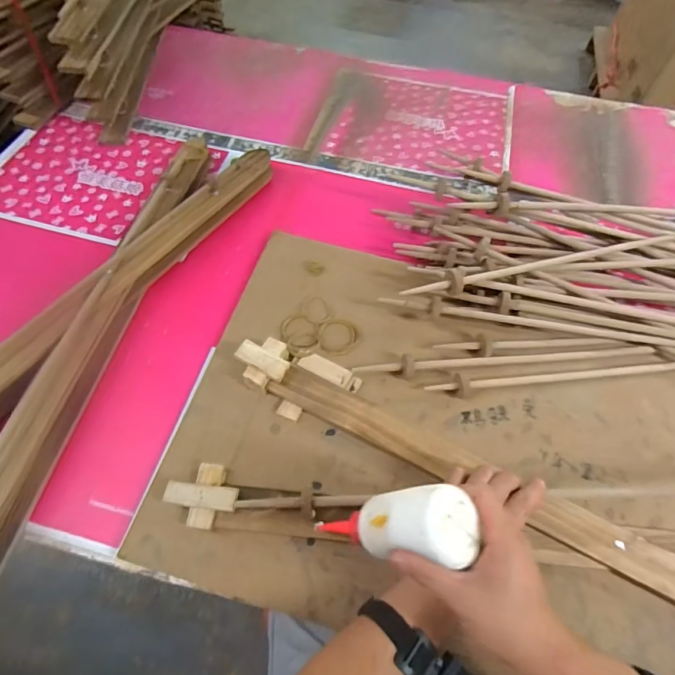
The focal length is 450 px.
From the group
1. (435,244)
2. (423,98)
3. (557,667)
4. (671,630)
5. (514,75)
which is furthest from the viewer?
(514,75)

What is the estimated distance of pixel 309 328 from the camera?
0.64 m

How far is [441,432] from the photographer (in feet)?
1.88

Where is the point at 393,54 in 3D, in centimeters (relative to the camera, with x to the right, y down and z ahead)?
(24.4, -123.9, 197.5)

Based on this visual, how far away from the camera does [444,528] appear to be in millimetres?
350

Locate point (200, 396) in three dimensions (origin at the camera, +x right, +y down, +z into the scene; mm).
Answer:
(-176, 76, 583)

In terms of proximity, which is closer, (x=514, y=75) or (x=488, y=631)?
(x=488, y=631)

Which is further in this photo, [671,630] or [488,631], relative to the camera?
[671,630]

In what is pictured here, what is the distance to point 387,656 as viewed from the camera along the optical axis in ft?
1.28

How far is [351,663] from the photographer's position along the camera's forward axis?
1.230 ft

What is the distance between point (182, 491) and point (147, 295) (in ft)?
0.97

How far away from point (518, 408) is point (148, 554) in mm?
478

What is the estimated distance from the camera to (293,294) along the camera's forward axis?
2.215 ft

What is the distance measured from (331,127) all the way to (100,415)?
67.0 centimetres

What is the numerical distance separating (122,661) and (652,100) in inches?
87.13

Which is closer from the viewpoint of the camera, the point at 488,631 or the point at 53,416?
the point at 488,631

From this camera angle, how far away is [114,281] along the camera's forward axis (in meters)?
0.61

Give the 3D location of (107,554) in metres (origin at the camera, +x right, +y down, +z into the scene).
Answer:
(-0.255, 0.241, 0.500)

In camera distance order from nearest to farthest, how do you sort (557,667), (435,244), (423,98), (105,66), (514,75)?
1. (557,667)
2. (435,244)
3. (105,66)
4. (423,98)
5. (514,75)

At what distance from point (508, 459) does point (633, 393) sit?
0.618ft

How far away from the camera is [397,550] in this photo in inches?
14.66

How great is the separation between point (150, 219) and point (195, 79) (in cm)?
45.3

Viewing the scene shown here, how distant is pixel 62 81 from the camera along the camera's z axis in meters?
0.83
